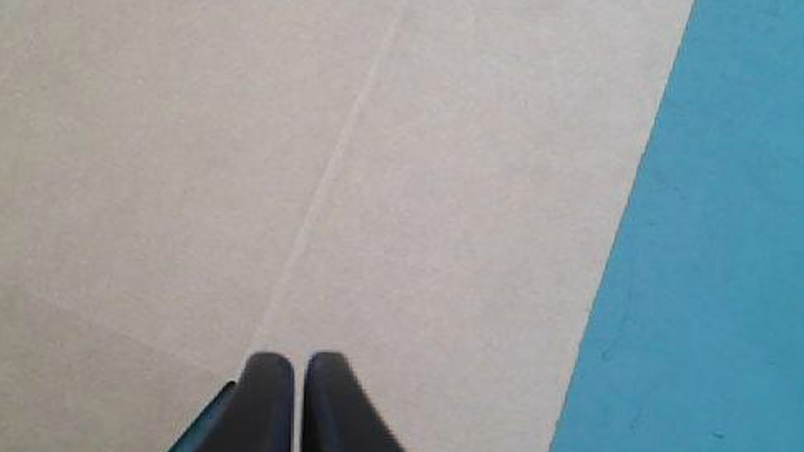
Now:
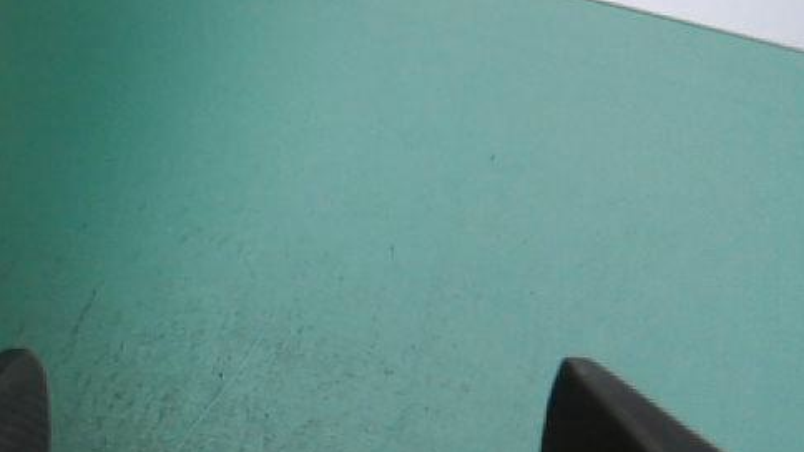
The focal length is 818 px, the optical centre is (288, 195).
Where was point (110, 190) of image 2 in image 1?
out of view
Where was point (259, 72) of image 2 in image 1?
out of view
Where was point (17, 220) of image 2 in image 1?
out of view
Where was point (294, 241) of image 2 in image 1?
out of view
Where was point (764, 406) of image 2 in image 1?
out of view
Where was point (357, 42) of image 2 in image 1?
out of view
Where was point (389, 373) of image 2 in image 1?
out of view
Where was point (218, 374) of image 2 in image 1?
out of view
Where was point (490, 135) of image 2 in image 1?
out of view
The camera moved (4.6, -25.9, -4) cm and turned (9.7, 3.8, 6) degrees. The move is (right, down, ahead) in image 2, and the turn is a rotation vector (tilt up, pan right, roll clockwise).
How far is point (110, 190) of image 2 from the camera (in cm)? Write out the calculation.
In image 1: out of view, so can't triangulate
Depth ≈ 46.3 cm
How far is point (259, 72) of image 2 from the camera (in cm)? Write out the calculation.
In image 1: out of view, so can't triangulate
Depth ≈ 50.5 cm
